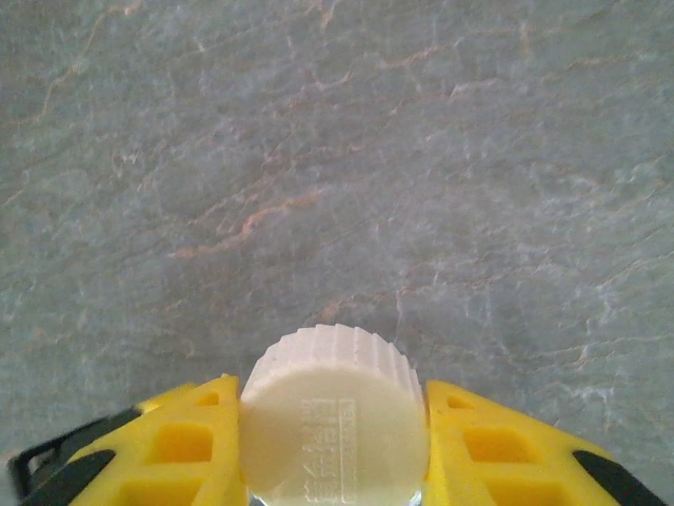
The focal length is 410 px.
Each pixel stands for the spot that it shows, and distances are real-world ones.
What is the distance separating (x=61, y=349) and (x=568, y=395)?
523 mm

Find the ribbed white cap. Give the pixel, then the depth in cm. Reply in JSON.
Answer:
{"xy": [335, 406], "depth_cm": 7.9}

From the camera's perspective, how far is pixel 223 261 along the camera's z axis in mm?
399

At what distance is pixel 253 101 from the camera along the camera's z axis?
1.284ft

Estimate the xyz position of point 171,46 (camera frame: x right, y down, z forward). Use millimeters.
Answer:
(-179, -212, 428)

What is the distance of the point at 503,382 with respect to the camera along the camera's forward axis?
0.31 meters

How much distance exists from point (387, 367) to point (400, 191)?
270 mm

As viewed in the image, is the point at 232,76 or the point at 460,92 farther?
the point at 232,76

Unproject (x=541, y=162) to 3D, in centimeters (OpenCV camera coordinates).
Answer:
(14.8, -6.4, 30.3)

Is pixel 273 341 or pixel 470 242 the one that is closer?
pixel 470 242

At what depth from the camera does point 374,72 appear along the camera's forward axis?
1.148 ft

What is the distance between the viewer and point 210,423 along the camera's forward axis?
0.235ft

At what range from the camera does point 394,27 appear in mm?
345

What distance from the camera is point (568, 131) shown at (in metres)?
0.30

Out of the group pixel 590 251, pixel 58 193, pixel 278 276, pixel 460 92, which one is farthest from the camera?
pixel 58 193

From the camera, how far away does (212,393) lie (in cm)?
8.3

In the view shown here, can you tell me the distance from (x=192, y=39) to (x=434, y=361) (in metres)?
0.39

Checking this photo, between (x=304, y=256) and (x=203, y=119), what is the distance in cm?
17.8
